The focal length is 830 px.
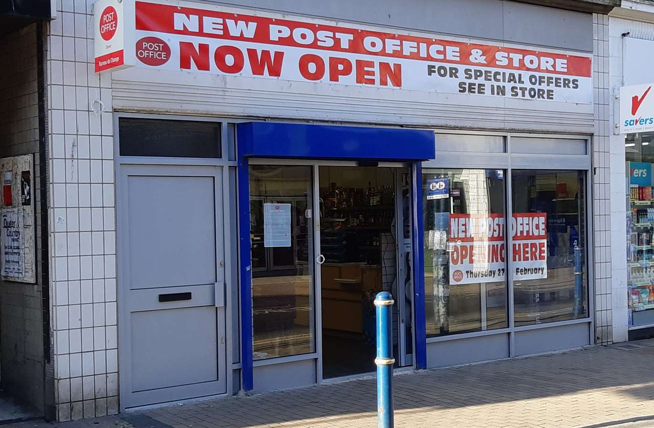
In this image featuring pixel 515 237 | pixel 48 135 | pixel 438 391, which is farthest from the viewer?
pixel 515 237

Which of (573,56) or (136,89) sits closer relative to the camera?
(136,89)

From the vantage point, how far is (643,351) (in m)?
11.4

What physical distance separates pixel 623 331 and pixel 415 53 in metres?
5.34

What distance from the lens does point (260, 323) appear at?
28.9 feet

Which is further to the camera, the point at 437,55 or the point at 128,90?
the point at 437,55

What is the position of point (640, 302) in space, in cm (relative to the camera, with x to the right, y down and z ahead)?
(471, 133, 1241)

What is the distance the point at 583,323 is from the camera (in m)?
11.6

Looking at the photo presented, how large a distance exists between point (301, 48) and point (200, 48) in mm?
1224

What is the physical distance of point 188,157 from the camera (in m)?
8.29

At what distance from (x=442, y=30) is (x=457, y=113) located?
102 centimetres

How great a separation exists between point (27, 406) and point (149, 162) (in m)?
2.62

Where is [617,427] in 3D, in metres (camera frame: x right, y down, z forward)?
(2.58, 1.89, 7.34)

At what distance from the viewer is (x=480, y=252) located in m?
10.7

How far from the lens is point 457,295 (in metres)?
10.5

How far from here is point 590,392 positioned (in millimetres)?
8778

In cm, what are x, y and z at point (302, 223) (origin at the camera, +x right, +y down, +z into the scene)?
(-27, 10, 914)

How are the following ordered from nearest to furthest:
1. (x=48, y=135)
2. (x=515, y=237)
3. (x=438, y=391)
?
(x=48, y=135)
(x=438, y=391)
(x=515, y=237)

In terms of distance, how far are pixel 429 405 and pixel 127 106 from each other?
13.6 ft

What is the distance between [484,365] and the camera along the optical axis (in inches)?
409

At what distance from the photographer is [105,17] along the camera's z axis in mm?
7368

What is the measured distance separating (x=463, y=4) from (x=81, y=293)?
5.86 m
